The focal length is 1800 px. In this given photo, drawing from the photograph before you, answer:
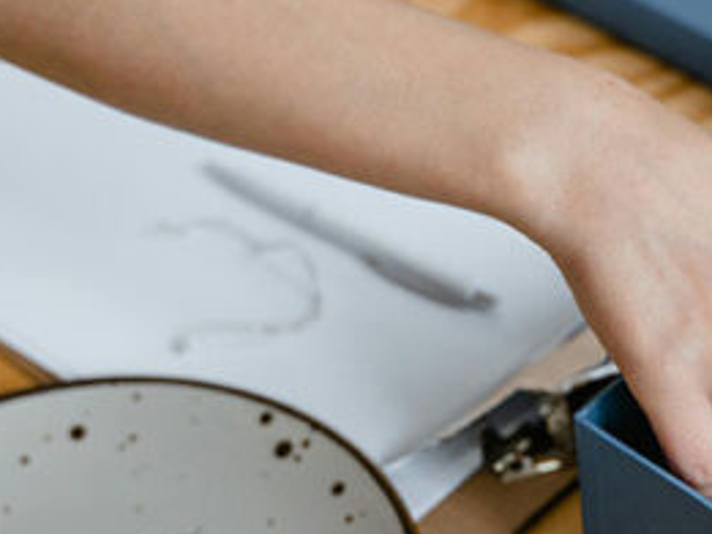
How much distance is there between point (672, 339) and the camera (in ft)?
2.07

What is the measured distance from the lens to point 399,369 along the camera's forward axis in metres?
0.83

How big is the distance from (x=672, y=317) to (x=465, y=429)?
163 mm

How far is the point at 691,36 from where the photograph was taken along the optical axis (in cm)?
92

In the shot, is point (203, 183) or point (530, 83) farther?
point (203, 183)

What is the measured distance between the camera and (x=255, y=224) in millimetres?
909

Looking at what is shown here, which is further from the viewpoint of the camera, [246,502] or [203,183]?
[203,183]

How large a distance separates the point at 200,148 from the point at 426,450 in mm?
249

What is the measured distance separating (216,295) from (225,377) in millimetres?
53

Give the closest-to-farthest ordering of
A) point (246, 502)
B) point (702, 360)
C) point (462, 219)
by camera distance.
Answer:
point (702, 360) → point (246, 502) → point (462, 219)

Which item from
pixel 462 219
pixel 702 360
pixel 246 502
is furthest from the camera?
pixel 462 219

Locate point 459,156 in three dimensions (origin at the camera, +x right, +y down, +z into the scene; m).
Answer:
(0.04, -0.04, 0.67)

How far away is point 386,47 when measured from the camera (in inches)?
26.9

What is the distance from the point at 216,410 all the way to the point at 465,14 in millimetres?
336

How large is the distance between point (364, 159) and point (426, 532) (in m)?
0.17

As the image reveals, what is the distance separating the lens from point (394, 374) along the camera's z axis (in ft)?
2.71

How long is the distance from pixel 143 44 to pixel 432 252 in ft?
0.73

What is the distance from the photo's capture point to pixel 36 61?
0.75 metres

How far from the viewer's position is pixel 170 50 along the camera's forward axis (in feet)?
2.32

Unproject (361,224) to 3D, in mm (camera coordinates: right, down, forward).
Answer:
(3, -21, 905)

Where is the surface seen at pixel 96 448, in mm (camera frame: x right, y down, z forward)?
(-110, 77, 785)

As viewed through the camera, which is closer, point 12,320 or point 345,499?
point 345,499

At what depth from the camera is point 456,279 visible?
2.84 ft
